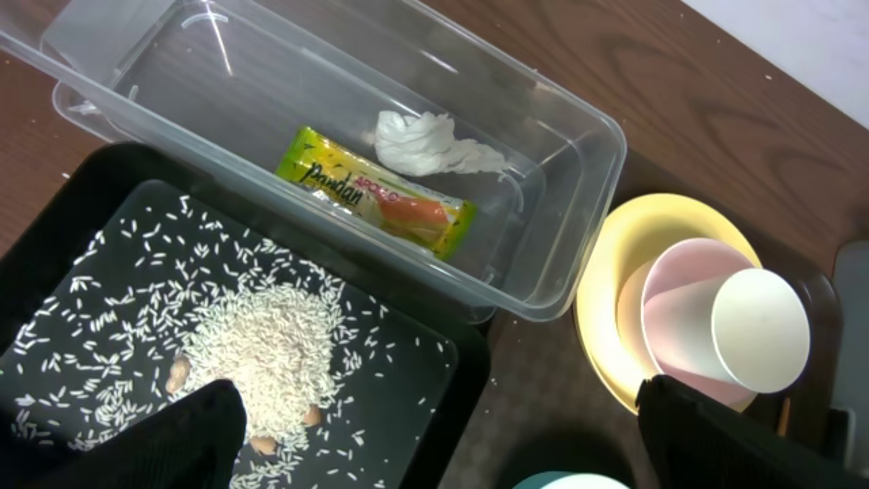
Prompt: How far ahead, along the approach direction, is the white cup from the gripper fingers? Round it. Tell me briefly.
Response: 16 cm ahead.

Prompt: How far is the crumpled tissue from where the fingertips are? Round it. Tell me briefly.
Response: Roughly 23 cm.

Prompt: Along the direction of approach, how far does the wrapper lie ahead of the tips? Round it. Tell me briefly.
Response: Approx. 22 cm.

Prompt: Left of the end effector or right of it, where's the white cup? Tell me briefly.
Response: right

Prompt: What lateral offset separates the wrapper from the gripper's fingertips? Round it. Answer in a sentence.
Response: My estimate is 4 cm left.

